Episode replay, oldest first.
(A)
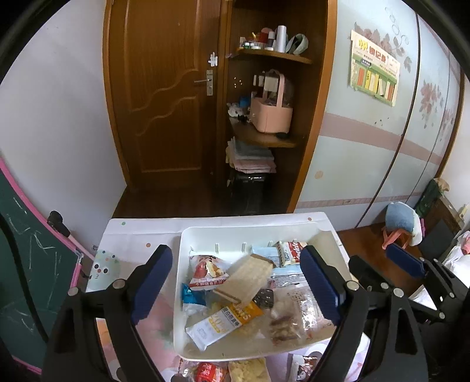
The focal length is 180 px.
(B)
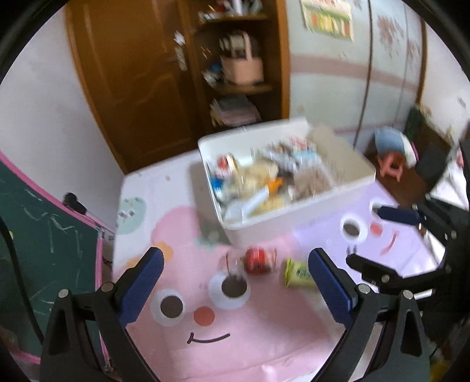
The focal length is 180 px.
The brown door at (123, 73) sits 90 centimetres from the camera.
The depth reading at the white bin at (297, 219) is 28 centimetres.
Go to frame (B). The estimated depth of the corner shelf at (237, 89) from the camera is 82 centimetres.
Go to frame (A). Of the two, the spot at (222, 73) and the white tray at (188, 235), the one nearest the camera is the white tray at (188, 235).
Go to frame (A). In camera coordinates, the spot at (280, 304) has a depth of 28 centimetres.
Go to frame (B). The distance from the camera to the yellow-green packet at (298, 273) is 25 centimetres.
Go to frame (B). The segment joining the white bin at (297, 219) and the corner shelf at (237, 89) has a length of 81 centimetres.
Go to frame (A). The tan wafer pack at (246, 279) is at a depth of 30 centimetres.
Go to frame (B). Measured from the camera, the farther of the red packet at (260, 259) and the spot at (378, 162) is the spot at (378, 162).
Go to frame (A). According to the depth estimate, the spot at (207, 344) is 20 centimetres from the camera.
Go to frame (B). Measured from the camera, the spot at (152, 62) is 93 centimetres away.
